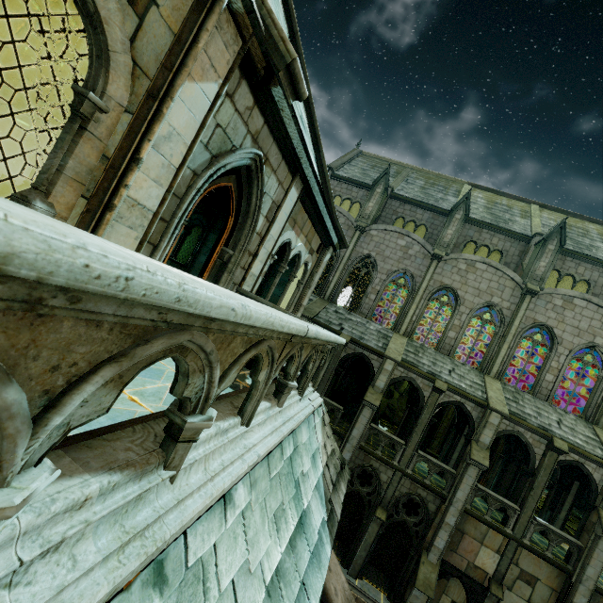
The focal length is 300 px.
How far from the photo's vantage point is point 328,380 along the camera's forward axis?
18.8 m

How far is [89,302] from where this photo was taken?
81 cm

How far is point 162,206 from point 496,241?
2668 centimetres

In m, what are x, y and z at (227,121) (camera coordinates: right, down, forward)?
(-0.97, -2.38, 3.97)

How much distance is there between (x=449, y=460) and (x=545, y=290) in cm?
1246

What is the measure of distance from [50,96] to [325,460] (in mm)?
17043

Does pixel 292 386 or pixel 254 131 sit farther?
pixel 254 131

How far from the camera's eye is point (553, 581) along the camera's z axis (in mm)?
14719

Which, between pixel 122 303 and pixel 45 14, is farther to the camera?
pixel 45 14

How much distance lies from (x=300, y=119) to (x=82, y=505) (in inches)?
323

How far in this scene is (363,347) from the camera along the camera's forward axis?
18.9 metres

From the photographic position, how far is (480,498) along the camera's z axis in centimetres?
1841

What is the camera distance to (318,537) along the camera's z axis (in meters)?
3.81

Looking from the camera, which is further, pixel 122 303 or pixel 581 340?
pixel 581 340

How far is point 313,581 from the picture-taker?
323 centimetres

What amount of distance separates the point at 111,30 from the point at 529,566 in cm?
2376

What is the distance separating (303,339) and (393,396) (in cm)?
3293

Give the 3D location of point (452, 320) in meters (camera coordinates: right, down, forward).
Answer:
(10.31, 1.32, 20.56)

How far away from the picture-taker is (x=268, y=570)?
252cm

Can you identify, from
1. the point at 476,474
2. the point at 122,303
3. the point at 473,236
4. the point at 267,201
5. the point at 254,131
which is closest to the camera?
the point at 122,303

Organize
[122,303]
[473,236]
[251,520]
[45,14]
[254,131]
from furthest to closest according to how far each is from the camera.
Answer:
1. [473,236]
2. [45,14]
3. [254,131]
4. [251,520]
5. [122,303]

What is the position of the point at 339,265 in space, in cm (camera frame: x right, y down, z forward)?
(289, -275, 2283)

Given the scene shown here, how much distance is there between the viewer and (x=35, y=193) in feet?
8.48
